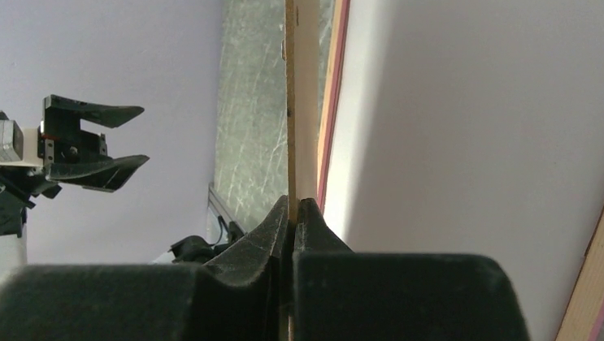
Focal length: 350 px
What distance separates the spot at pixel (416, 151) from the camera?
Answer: 0.361 m
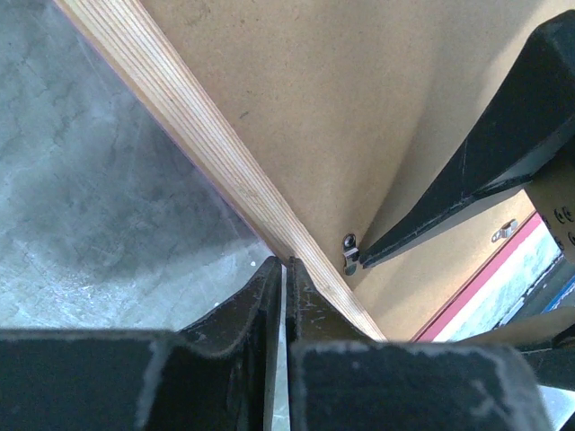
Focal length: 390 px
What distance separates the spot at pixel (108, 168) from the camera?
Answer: 0.123 m
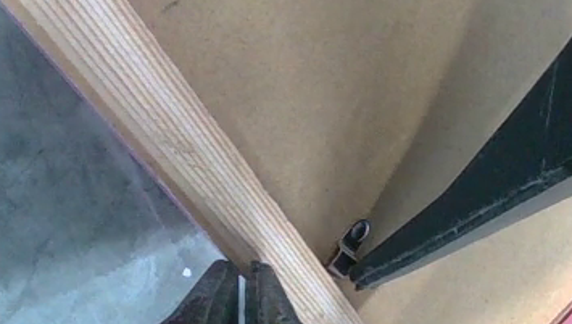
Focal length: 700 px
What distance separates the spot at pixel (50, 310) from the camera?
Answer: 0.149 m
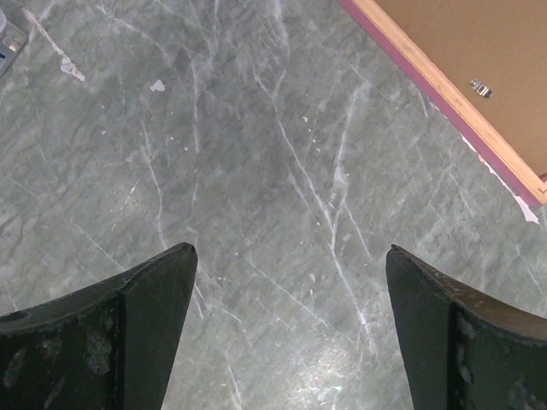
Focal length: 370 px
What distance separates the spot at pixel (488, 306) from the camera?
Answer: 0.082 m
